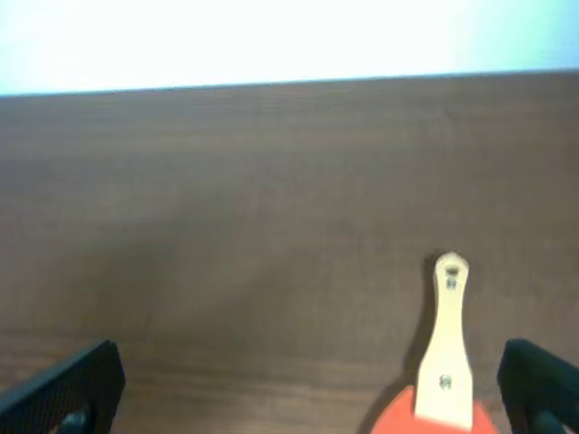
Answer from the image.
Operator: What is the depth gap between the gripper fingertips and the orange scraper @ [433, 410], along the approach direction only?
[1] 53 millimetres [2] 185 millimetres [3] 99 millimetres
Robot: [3]
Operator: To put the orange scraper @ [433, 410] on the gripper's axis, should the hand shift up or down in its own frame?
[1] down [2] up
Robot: [1]
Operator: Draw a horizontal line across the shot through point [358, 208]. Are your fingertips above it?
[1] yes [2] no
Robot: [2]
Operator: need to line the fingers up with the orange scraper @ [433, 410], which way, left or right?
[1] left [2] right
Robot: [2]
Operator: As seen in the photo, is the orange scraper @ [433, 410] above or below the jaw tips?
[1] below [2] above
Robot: [1]
